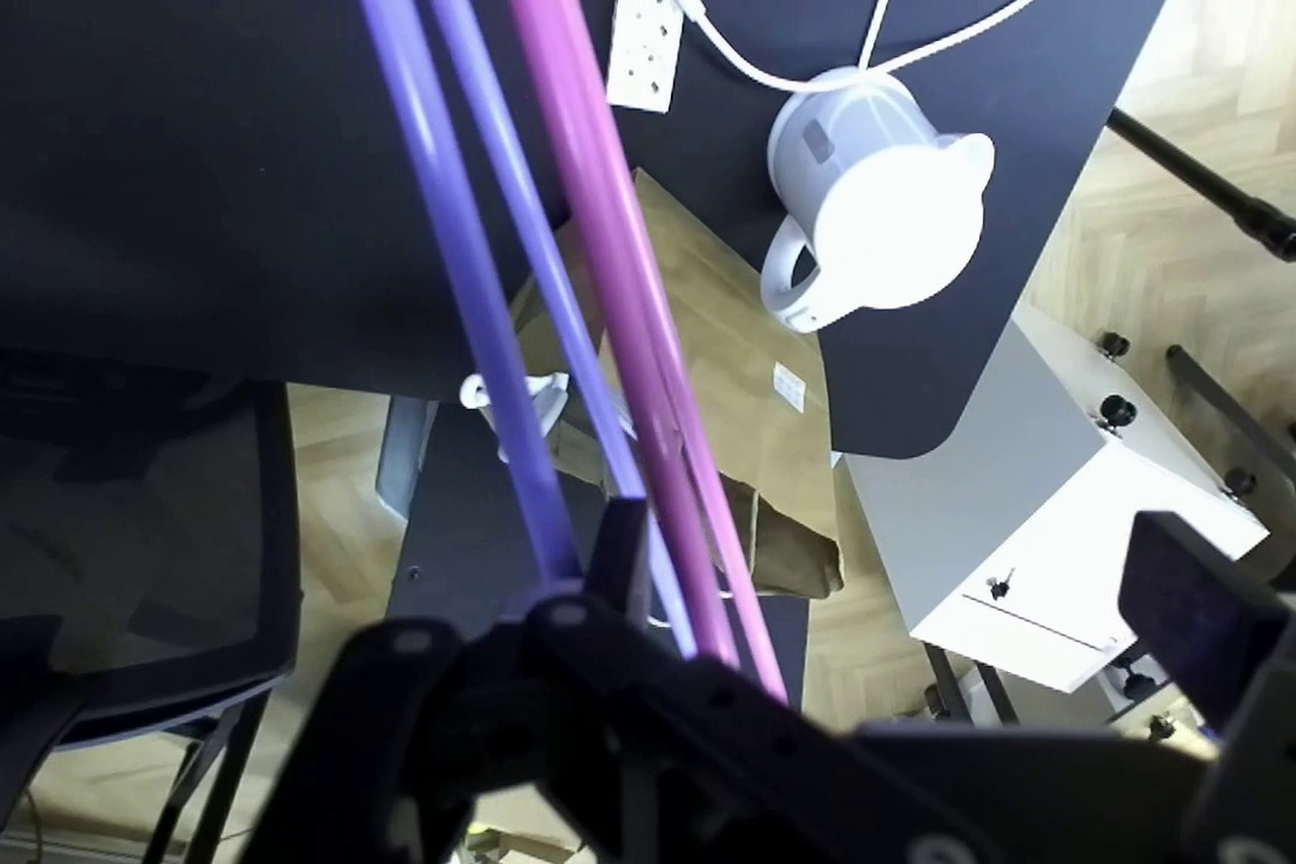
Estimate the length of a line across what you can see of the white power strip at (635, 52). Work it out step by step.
True size ≈ 5.0 cm
Opposite edges: (611, 50), (677, 57)
Size in pixels = √((677 - 611)² + (57 - 50)²) = 66 px
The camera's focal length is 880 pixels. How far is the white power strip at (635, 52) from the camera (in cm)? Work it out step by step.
Depth = focal length · true size / size in pixels = 880 · 5.0 / 66 = 66.7 cm
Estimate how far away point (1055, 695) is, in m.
2.11
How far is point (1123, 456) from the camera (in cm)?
131.4
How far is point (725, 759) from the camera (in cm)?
8.3
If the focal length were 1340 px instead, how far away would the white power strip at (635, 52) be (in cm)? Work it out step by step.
Depth = focal length · true size / size in pixels = 1340 · 5.0 / 66 = 101.5 cm
